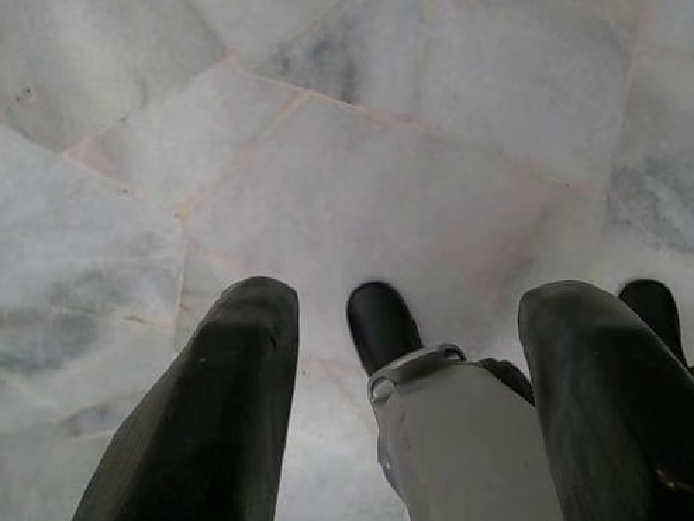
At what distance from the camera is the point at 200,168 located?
0.668 m

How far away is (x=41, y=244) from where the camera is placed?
682 mm

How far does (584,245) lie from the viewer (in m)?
0.660

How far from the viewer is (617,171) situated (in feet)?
2.145

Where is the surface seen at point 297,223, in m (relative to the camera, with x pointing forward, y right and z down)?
(0.668, -0.056, -0.043)

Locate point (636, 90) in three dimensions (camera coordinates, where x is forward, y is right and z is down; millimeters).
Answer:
(647, 333, -195)

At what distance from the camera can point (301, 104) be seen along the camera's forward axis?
659mm

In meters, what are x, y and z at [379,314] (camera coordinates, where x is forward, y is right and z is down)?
(0.643, 0.037, 0.061)

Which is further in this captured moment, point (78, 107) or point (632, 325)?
point (78, 107)

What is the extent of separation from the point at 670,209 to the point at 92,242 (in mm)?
674

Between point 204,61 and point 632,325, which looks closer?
point 632,325

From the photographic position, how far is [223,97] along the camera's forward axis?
0.662 metres

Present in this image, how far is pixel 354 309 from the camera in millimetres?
655

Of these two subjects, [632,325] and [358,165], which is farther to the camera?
[358,165]

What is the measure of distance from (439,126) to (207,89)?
267 mm

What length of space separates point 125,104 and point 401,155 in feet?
1.048

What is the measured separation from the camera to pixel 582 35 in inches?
25.42

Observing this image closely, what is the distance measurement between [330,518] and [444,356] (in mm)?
452

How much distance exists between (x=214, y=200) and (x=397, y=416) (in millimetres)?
450

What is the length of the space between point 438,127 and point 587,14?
0.695 ft

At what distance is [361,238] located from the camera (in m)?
0.667
